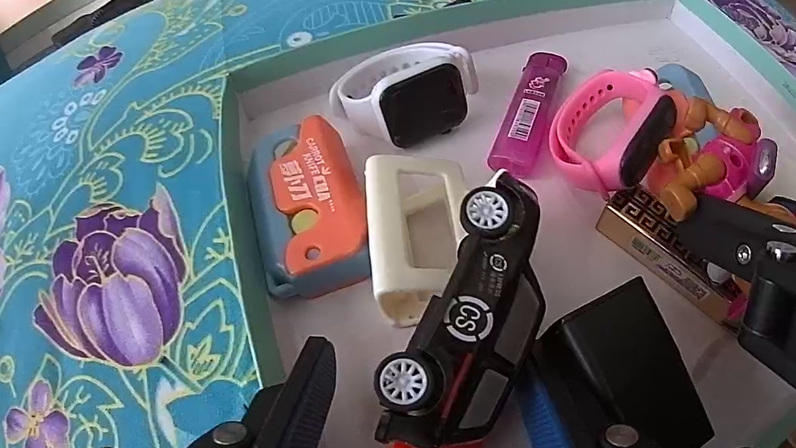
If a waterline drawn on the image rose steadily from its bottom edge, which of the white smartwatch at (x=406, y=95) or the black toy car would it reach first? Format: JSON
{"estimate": "the black toy car"}
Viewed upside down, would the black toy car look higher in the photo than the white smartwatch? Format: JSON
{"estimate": "yes"}
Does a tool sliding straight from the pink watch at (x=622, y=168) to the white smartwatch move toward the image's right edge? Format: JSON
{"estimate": "no"}
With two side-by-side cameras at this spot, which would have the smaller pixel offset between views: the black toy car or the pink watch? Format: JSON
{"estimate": "the pink watch"}
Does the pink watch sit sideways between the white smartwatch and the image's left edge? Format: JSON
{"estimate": "no"}
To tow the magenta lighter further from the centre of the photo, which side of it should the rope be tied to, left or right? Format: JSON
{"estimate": "right"}
